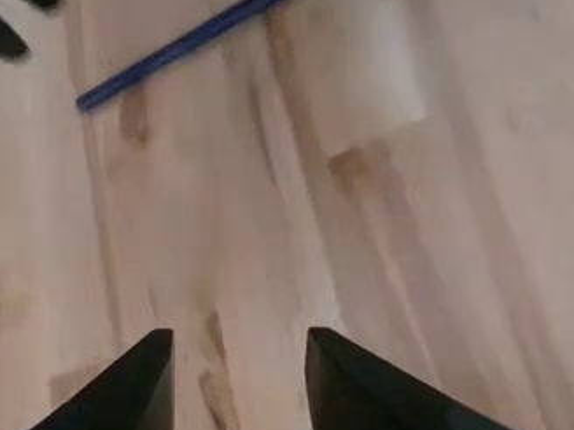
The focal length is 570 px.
Distance from camera to point (x=30, y=394): does it exceed 100 mm? Return a boolean.
True
Given 180 mm, is point (x=9, y=263) nearer the camera than that? Return a boolean.
False
Can you measure point (x=345, y=282) to point (x=30, y=394)? In mm, please. No need to be exact.
Straight line: 148 mm.
Give me the depth of point (x=445, y=154). In mm, please. No need to be exact.
I'd estimate 186 mm.
Depth reading at point (x=410, y=212)? In mm, please. No need to be exact.
About 185 mm.
depth of point (x=345, y=282)
In mm, please. No need to be exact.
About 187 mm.
Work out how far point (x=550, y=9) is from the camera's viewpoint. In mm, please. No need to be exact.
I'd estimate 185 mm.
